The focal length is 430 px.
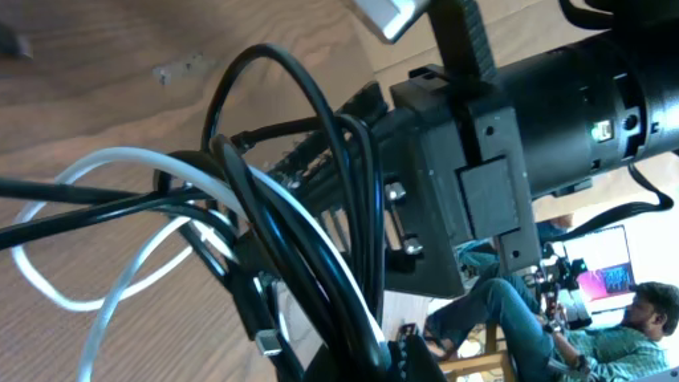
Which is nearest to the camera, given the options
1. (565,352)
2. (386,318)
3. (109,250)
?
(109,250)

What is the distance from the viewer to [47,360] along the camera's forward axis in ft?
0.78

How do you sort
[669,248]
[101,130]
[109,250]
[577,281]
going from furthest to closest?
[669,248] > [577,281] > [101,130] > [109,250]

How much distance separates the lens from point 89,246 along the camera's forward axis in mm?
275

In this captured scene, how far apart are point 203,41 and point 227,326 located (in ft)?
0.88

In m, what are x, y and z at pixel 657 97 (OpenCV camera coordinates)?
(0.117, -0.035, 0.149)

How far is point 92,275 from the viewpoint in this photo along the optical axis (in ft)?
0.89

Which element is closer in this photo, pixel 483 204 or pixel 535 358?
pixel 483 204

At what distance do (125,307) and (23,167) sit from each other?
0.10m

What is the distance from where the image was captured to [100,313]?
0.21 m

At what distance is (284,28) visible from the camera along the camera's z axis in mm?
588

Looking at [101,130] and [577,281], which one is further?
[577,281]

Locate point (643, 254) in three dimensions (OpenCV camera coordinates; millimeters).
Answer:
(2075, 428, 2739)

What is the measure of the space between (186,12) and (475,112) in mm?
374

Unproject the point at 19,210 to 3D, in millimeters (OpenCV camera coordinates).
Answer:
(-174, 11, 249)

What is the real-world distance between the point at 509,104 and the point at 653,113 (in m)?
0.07

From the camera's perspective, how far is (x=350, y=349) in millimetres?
81

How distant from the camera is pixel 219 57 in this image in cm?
44.4

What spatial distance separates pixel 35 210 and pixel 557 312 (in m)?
2.22

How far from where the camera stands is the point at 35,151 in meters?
0.27

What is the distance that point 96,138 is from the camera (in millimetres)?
302

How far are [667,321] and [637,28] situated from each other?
7.063ft

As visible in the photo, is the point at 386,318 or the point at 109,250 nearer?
the point at 109,250
